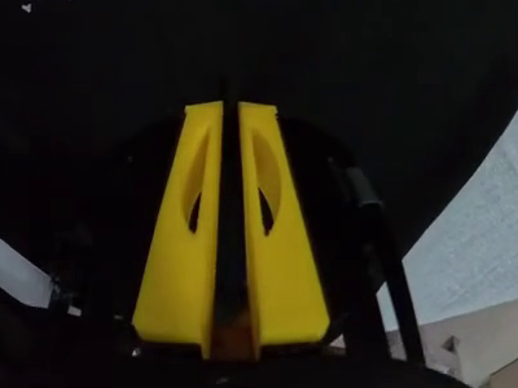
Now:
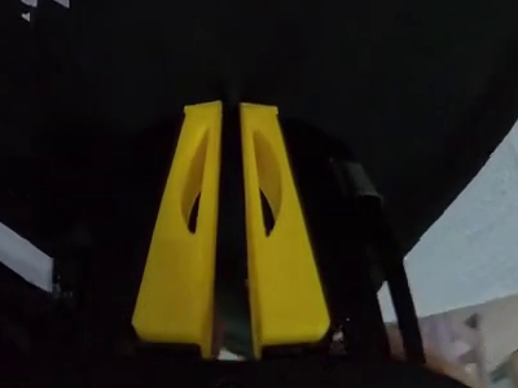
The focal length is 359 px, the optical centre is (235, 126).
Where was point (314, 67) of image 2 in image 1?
[315, 68]
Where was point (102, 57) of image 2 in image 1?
[102, 52]
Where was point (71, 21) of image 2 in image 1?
[74, 14]
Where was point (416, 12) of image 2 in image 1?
[414, 16]
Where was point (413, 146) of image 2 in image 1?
[410, 148]
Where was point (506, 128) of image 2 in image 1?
[499, 132]
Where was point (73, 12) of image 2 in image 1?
[76, 5]
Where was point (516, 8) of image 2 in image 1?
[507, 15]
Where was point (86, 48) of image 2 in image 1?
[85, 42]
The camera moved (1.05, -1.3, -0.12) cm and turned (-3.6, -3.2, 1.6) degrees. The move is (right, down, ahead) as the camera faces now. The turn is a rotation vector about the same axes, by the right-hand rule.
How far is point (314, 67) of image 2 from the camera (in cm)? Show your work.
Same point in image 1: (315, 68)
Lens distortion: small
With the camera's turn undone = (315, 68) rotated by (3.6, 3.2, -1.6) degrees = (335, 41)
Shift in y = 41 − 67 = -26 px
Pixels from centre = 41 − 126 = -85 px
Depth = (focal length × move down − pixels from centre × move ahead) ÷ shift = (359 × (-1.3) − (-85) × (-0.12)) ÷ (-26) = (-466.7 − 10.2) ÷ (-26) = -476.9 ÷ (-26) = 18.3 cm
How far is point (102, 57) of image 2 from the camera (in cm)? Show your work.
Same point in image 1: (102, 52)
Lens distortion: too large to triangulate
Depth by eye ≈ 20.1 cm
